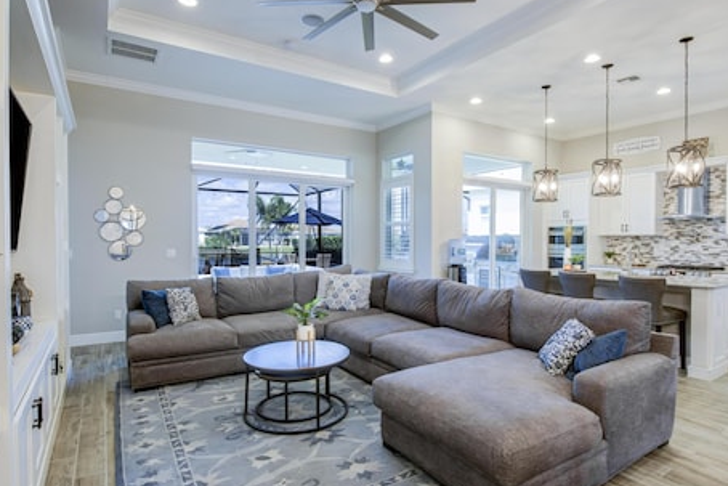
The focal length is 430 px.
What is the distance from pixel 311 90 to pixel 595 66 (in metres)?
3.45

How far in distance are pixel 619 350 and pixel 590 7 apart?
9.48 ft

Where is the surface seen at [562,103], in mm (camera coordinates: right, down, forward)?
(2884, -2016, 6121)

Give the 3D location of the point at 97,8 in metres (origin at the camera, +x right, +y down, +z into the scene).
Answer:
(-2.27, -1.99, 3.72)

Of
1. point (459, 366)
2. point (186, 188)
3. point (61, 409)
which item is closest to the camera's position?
point (459, 366)

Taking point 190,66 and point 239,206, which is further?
point 239,206

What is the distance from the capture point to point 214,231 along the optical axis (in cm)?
620

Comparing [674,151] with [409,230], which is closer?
[674,151]

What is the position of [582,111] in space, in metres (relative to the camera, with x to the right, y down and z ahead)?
(3.38, -2.02, 6.49)

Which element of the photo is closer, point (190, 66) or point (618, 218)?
point (190, 66)

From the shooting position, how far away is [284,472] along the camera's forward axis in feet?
8.12

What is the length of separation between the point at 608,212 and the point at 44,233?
7756 millimetres

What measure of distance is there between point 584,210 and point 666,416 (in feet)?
18.0

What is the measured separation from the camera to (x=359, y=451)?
2.69 meters

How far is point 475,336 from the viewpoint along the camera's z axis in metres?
3.71

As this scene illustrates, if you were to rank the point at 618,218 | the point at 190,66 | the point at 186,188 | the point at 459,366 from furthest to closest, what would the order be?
the point at 618,218, the point at 186,188, the point at 190,66, the point at 459,366

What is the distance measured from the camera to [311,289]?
212 inches

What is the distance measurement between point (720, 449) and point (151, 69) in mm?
6313

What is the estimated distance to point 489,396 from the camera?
7.31ft

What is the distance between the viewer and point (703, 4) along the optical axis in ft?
11.5

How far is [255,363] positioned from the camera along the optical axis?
307cm

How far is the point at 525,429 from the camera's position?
1.91 meters

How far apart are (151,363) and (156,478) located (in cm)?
152
